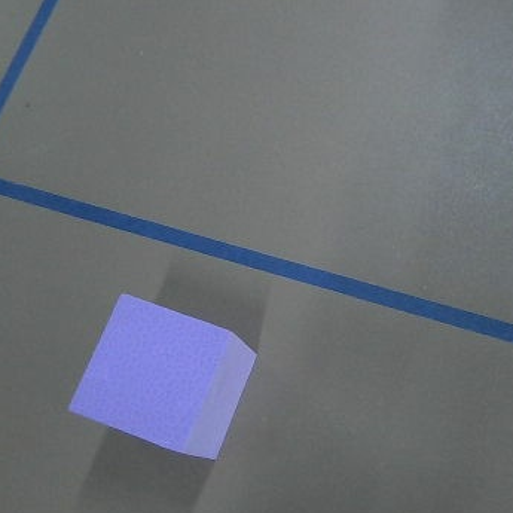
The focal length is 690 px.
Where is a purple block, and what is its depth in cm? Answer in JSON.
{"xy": [164, 376], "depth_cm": 32.6}
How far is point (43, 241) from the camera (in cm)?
41.8
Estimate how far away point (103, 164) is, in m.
0.430
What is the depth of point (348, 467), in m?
0.365
